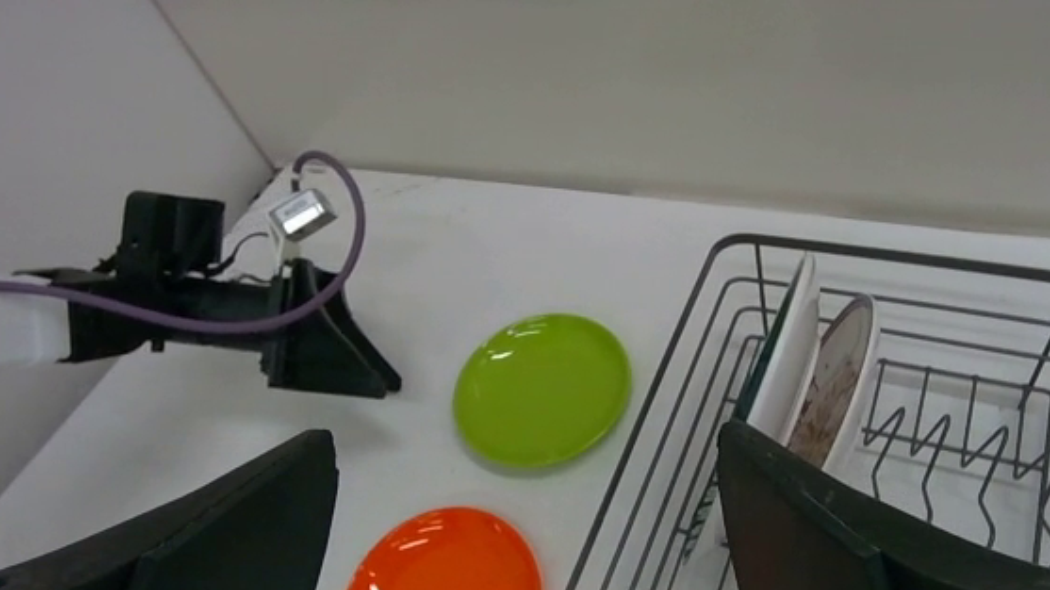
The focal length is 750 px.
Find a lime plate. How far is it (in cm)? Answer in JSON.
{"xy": [545, 385], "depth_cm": 62.5}
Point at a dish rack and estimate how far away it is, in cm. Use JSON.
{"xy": [994, 432], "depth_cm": 50.3}
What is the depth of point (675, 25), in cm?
58.8
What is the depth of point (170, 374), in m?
0.77
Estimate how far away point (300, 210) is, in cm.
58.9
